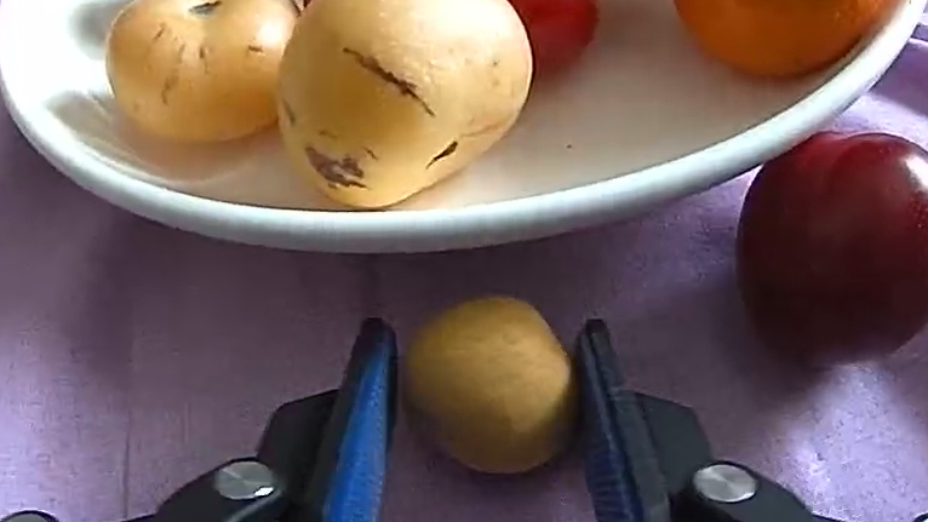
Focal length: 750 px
At which pixel can you see a white oval plate, and how far away, in centimeters? -> column 97, row 165, 12.1 cm
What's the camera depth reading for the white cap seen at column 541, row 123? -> I don't see any white cap in this image.
Find a dark red plum and give the pixel. -> column 851, row 246
Can you tell how far the small tan fruit seen at column 491, row 383 is from the camera? -> It's roughly 10.4 cm from the lens.
